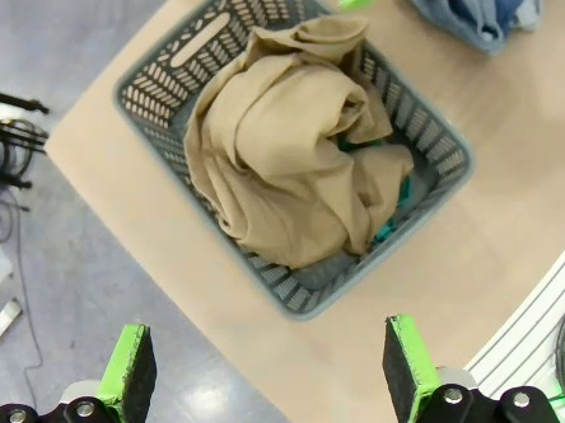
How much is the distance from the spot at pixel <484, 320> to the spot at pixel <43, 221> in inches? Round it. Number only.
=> 62
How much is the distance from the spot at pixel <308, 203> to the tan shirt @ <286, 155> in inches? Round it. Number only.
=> 4
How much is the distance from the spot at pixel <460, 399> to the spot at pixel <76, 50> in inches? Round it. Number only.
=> 72
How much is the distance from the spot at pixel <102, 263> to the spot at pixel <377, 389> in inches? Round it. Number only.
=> 50
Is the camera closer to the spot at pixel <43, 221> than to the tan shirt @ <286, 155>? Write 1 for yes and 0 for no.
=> 0
